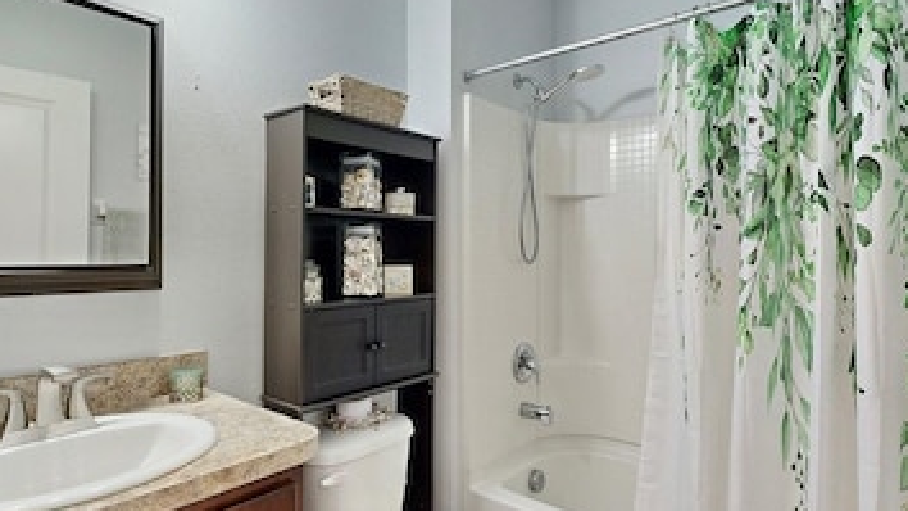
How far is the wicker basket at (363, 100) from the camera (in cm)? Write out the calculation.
Edge pixels: (308, 84), (406, 111)
Actual size: about 30.4 cm
Size in pixels = sqrt((406 - 308)^2 + (111 - 84)^2) = 102 px
Focal length: about 570 px
Depth = focal length * actual size / size in pixels = 570 * 30.4 / 102 = 169.9 cm
